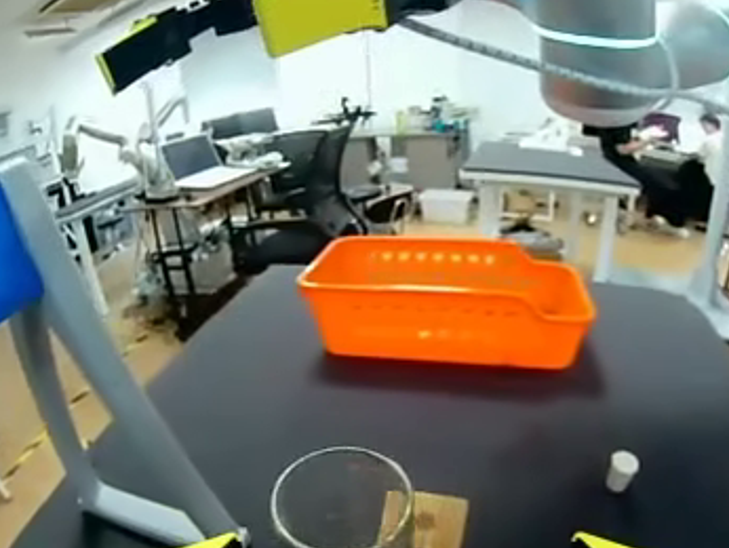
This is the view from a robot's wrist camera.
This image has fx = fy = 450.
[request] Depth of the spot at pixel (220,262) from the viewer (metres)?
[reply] Maybe 2.545 metres.
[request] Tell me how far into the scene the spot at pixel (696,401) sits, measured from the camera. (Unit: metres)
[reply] Roughly 0.348 metres from the viewpoint.
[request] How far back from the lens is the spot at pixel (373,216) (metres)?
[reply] The camera is 2.053 metres from the spot at pixel (373,216).
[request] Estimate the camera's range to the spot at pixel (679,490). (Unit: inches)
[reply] Close to 10.0 inches.
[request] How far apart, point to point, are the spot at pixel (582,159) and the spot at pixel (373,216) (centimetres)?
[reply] It comes to 111.6 centimetres.
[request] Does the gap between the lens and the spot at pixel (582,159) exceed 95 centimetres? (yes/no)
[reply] yes
